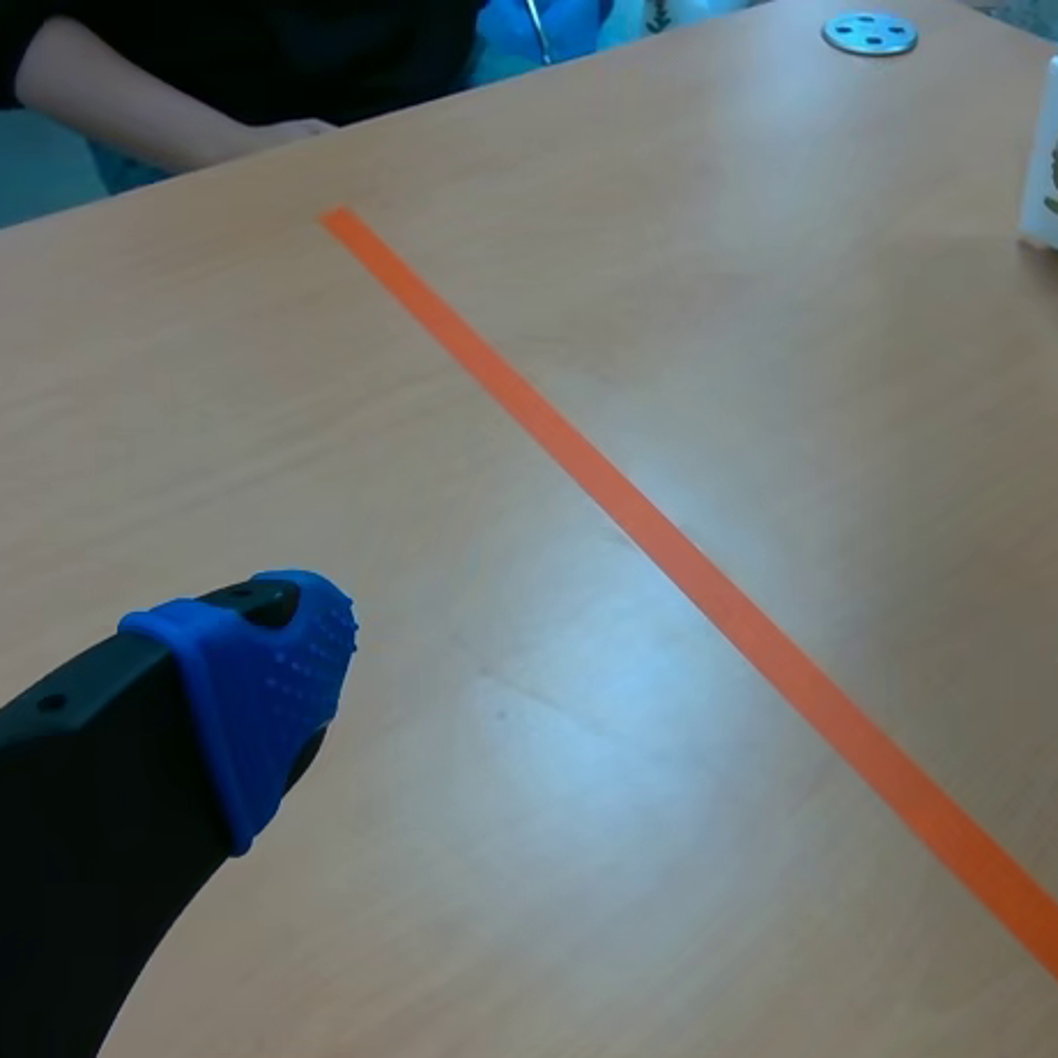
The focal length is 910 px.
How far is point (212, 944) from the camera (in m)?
0.281
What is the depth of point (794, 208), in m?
0.535
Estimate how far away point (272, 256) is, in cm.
49.3
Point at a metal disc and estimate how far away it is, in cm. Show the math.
Pixel: (859, 33)
Edges: (824, 34), (916, 34)
Span in the image = 916 - 824 = 92 px
True span ≈ 7.1 cm
Distance from the camera = focal length * true span / span in the image = 910 * 7.1 / 92 = 70.2 cm
